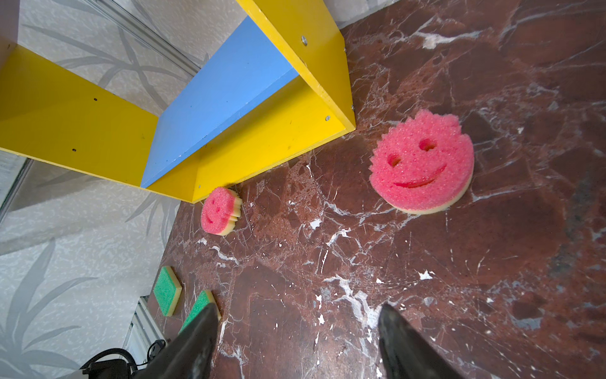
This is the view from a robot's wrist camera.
(1) In this image, is the pink smiley sponge less than 150 mm from the tips of the fingers? Return a boolean.
Solution: False
